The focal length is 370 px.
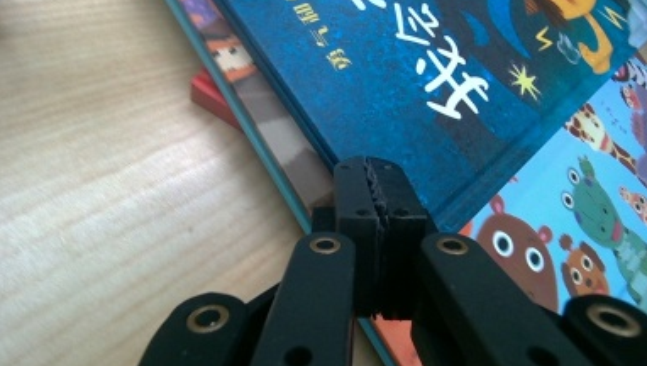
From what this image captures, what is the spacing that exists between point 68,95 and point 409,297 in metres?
0.114

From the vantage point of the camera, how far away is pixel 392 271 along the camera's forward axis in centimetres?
8.1

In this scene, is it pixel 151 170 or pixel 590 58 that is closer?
pixel 151 170

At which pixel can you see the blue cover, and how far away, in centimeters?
(409, 73), 12.8 centimeters

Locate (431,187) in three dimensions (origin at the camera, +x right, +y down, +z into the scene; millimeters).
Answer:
(33, 1, 112)

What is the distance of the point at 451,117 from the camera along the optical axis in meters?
0.130

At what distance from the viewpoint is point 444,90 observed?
134 millimetres

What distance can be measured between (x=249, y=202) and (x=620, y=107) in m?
0.208

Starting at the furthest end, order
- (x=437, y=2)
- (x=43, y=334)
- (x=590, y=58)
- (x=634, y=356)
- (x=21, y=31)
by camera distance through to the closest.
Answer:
(x=590, y=58), (x=437, y=2), (x=21, y=31), (x=43, y=334), (x=634, y=356)

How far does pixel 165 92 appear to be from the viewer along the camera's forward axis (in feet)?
0.407

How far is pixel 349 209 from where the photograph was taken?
0.080 m

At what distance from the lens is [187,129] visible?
0.123 meters

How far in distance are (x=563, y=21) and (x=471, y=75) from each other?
3.41 inches

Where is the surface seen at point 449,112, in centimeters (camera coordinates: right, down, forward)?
(4.5, -2.5, 13.1)

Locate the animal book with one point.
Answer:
[597,209]

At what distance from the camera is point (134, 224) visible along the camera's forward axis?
108 millimetres

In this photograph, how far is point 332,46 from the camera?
0.379 feet

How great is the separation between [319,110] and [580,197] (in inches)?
5.13

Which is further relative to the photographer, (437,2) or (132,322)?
(437,2)
